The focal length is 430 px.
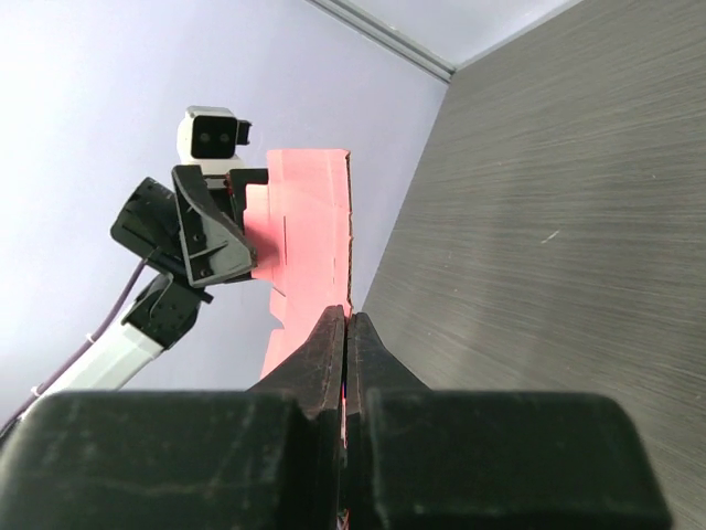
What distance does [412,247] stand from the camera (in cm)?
75.2

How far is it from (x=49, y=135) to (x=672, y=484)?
3.010 feet

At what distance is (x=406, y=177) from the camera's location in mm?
920

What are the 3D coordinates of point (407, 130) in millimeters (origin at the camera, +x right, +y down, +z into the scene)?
(111, -281, 907)

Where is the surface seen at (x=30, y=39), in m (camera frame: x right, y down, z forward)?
(-0.525, -0.364, 0.693)

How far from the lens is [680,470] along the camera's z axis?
0.281m

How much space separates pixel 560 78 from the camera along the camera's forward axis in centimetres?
54.1

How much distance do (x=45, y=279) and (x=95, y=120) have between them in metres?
0.288

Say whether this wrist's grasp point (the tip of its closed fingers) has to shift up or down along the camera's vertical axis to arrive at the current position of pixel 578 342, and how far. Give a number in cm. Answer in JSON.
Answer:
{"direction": "down", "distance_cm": 5.2}

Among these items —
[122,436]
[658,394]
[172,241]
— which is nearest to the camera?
[122,436]

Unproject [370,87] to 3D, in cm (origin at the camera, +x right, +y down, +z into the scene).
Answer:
(3.1, -35.7, 87.2)

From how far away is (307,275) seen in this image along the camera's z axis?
210 mm

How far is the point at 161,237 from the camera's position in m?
0.418

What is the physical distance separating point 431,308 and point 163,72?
0.618 meters

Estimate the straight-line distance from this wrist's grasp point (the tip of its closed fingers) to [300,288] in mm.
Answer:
76

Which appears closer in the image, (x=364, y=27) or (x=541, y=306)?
(x=541, y=306)

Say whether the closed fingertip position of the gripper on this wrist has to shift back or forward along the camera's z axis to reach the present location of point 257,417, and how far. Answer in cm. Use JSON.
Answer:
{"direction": "back", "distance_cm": 11.6}

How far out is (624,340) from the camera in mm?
346

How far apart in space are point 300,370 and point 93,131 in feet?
2.694

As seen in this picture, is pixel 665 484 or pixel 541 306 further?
pixel 541 306

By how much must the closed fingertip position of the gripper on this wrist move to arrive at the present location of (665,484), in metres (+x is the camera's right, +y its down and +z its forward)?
(0.211, 0.129, 0.136)

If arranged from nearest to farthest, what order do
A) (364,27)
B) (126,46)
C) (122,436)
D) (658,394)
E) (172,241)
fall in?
(122,436), (658,394), (172,241), (126,46), (364,27)

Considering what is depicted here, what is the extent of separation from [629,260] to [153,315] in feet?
1.473

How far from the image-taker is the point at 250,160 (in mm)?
820

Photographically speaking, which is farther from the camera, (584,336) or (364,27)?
(364,27)

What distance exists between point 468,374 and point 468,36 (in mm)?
620

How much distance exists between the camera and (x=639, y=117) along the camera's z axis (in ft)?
1.348
